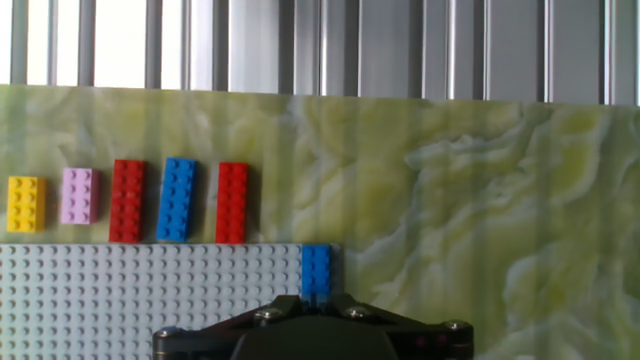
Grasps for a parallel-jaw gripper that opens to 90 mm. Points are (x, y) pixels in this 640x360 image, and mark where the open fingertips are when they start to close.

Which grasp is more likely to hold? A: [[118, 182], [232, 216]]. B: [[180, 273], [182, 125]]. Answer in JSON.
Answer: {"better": "B", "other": "blocked"}

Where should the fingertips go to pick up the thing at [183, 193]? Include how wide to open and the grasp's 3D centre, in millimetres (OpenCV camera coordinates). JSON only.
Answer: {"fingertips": [[169, 273], [185, 124]], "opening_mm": 88, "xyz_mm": [-86, 14, 268]}

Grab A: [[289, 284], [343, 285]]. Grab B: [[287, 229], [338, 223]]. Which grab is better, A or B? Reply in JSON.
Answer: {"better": "A", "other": "misses"}

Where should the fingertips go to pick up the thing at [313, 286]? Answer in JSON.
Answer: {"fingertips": [[279, 270], [348, 266]]}

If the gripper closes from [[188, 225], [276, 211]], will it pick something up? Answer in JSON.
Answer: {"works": false, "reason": "blocked"}

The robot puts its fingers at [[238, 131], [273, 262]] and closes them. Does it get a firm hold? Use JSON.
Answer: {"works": false, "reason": "slips"}

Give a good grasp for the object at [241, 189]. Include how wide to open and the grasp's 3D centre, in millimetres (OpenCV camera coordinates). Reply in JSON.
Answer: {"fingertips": [[210, 273], [254, 134]], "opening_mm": 86, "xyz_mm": [-54, 16, 269]}

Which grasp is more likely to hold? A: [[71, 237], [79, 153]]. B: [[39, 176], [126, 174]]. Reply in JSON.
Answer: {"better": "A", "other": "blocked"}

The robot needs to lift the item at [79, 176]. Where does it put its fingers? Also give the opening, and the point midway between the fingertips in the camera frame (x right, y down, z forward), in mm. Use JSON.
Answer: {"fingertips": [[82, 140], [82, 252]], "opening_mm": 65, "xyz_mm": [-141, 12, 266]}

